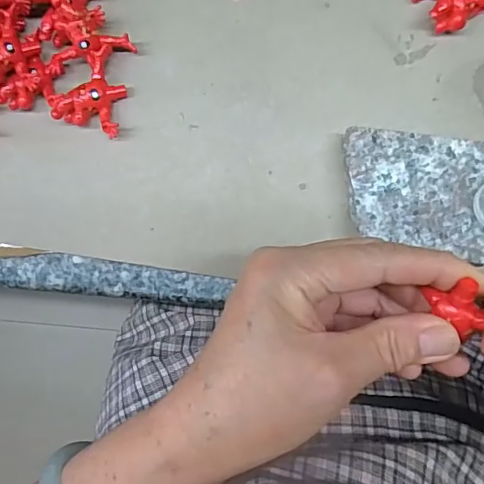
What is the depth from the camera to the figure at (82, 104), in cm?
29.3
